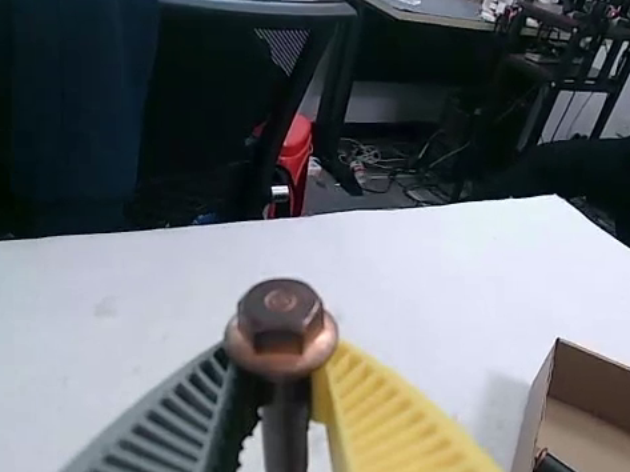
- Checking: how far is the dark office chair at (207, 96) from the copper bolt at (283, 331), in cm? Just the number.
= 69
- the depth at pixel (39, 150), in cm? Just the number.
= 58
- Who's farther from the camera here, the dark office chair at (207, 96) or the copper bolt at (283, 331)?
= dark office chair
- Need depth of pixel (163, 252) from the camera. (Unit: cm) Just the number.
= 57
